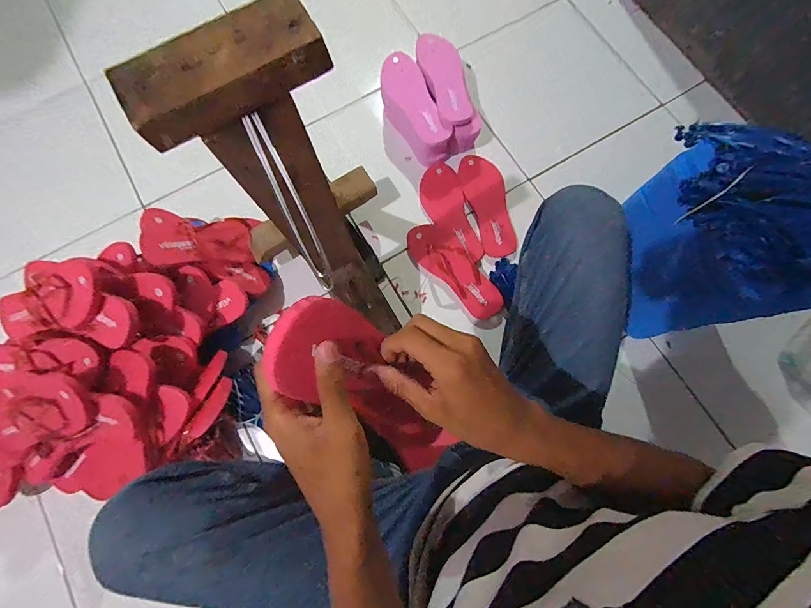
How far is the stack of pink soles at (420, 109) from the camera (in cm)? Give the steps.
Opposite edges: (385, 58), (440, 160)
Physical size: about 26.7 cm
Size in the image = sqrt((440 - 385)^2 + (160 - 58)^2) = 116 px
Focal length: about 360 px
Distance = focal length * physical size / size in the image = 360 * 26.7 / 116 = 82.9 cm
